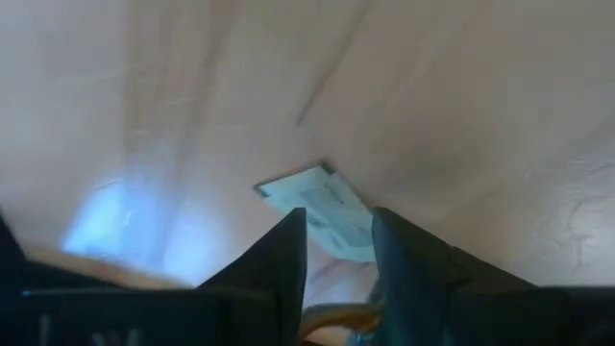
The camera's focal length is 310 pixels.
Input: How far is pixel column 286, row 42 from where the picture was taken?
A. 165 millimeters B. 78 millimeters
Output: B. 78 millimeters
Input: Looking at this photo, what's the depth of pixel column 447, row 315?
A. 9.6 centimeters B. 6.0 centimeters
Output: B. 6.0 centimeters
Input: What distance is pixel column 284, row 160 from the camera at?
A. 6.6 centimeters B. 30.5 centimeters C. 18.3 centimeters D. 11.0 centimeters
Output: D. 11.0 centimeters
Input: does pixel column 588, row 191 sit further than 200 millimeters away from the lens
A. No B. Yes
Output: A. No
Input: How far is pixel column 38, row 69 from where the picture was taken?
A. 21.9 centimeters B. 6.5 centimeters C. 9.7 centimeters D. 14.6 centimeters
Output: C. 9.7 centimeters
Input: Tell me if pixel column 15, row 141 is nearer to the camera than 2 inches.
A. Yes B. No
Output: B. No
